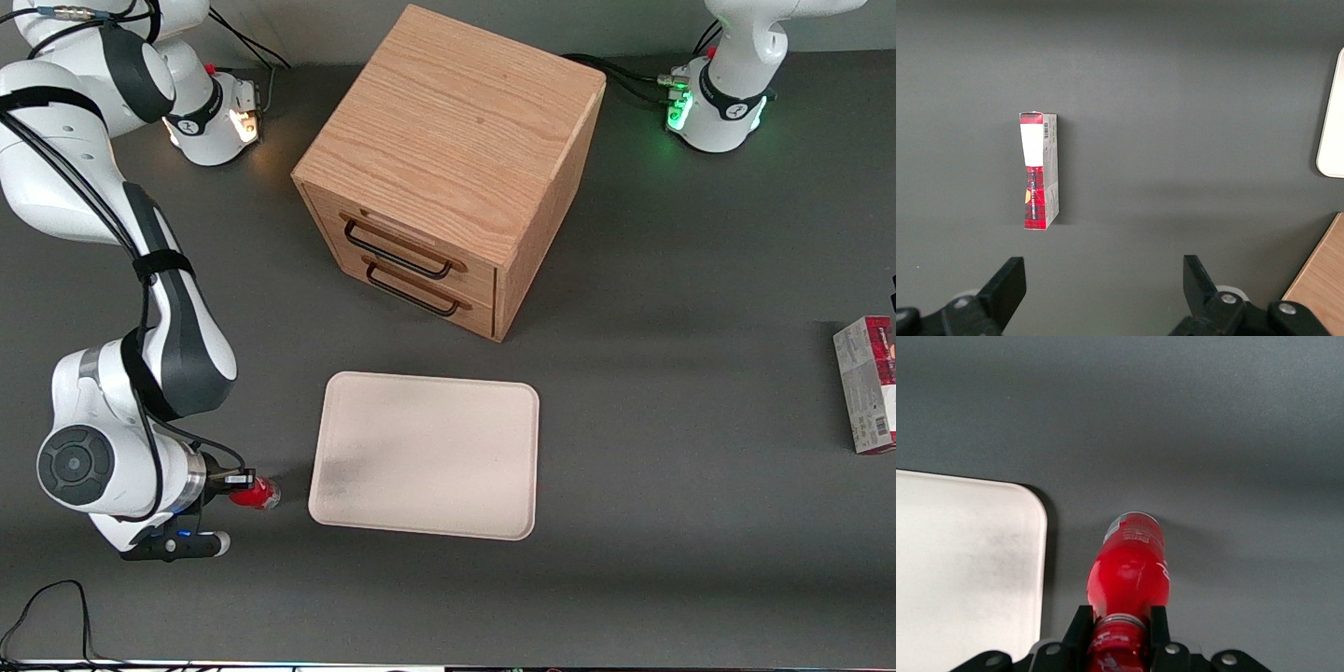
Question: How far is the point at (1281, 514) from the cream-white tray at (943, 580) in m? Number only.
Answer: 0.323

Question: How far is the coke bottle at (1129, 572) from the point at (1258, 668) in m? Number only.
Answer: 0.090

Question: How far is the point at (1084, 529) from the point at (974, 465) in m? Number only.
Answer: 0.113

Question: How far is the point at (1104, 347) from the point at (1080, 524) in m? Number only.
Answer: 0.152

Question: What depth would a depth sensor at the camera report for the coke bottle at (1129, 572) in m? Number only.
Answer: 0.176

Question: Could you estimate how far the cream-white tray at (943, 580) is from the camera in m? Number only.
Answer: 0.315

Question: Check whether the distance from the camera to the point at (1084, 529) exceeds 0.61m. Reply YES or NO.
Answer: NO

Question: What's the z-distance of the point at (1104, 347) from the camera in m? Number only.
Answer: 0.275

